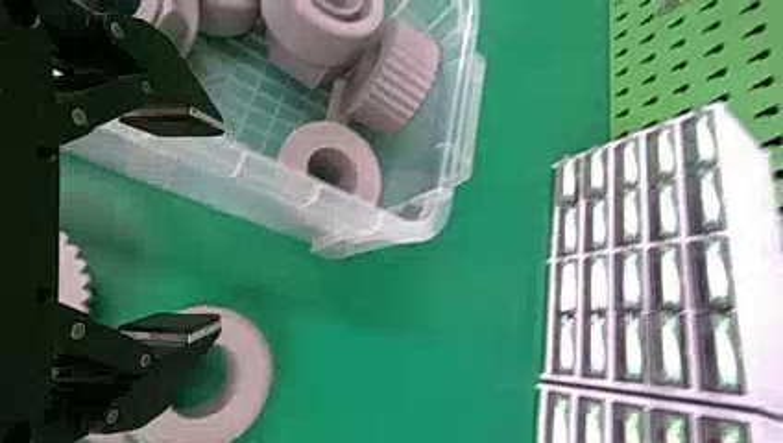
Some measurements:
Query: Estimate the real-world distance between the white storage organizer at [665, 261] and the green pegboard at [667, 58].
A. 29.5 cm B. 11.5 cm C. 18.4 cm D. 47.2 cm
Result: D
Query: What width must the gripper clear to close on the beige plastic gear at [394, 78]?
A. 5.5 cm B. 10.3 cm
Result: B
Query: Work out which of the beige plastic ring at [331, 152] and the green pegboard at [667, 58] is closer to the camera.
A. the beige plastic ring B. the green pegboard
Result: A
